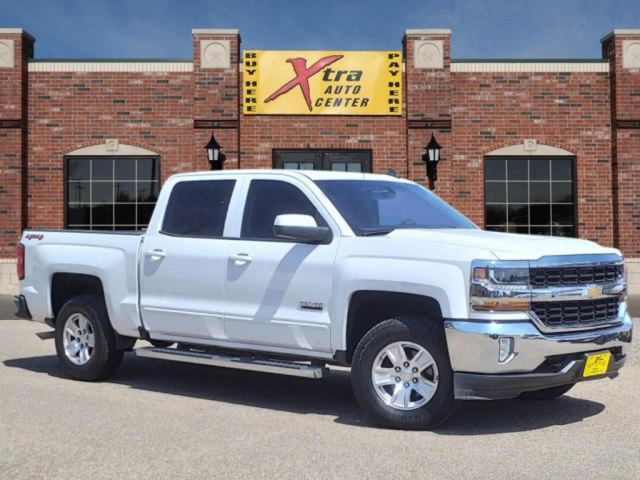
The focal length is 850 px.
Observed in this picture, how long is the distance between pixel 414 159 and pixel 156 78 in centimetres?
635

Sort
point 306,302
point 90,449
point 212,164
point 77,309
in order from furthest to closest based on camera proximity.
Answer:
1. point 212,164
2. point 77,309
3. point 306,302
4. point 90,449

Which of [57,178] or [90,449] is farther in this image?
[57,178]

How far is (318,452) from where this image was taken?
5469 mm

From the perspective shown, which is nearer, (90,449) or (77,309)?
(90,449)

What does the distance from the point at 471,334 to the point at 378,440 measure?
966 millimetres

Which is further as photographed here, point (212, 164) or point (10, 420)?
point (212, 164)

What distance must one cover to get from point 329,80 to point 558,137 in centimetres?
559

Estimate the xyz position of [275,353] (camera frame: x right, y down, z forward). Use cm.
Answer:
(-36, 93, 699)

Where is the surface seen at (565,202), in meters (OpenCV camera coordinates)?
(5.84, -0.90, 20.33)

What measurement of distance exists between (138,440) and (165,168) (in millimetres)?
14897

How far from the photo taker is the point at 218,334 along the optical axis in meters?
7.30

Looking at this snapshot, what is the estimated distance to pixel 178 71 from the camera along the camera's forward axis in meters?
20.1

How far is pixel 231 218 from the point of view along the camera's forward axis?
7.43 metres

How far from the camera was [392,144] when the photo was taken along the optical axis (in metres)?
20.1

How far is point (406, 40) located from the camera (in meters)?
19.9

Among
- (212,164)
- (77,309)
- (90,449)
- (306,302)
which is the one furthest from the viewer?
(212,164)

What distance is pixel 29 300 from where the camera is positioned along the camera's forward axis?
8898mm

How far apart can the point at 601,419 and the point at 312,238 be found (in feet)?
8.63

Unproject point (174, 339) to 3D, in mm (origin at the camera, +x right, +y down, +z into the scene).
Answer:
(-1312, 897, 7680)

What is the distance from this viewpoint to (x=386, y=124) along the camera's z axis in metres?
20.1

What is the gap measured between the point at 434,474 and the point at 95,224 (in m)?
16.5

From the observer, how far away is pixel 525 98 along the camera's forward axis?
20.2 meters
